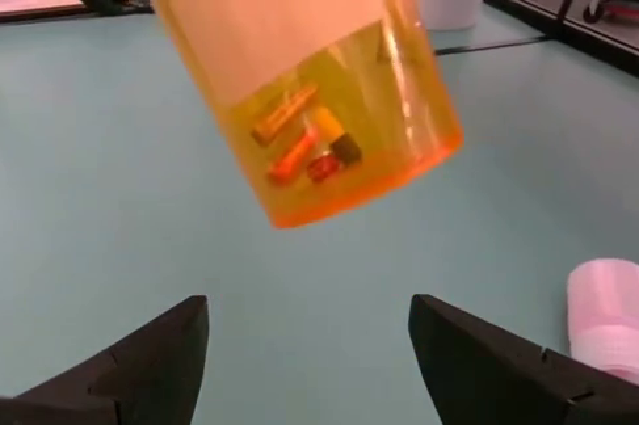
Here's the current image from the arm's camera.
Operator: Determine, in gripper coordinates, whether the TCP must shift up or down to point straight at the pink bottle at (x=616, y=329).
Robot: down
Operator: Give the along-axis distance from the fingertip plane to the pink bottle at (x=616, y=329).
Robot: 6.1 cm
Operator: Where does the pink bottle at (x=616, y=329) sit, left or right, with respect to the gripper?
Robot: right
